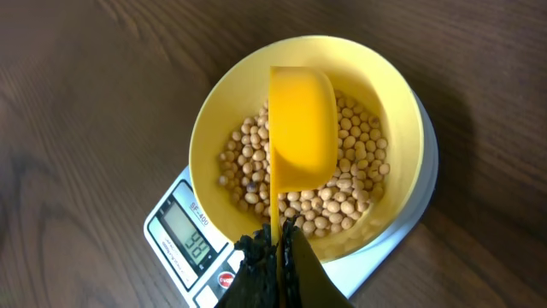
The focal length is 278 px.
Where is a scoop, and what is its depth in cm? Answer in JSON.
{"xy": [301, 120], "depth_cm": 11.7}
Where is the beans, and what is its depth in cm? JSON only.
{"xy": [355, 162], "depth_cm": 16.3}
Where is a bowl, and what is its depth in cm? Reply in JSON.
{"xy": [209, 128], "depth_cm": 18.0}
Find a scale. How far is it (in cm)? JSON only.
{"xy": [170, 213], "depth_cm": 22.8}
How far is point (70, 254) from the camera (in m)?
0.274
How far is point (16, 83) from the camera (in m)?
0.406
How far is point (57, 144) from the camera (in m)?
0.332
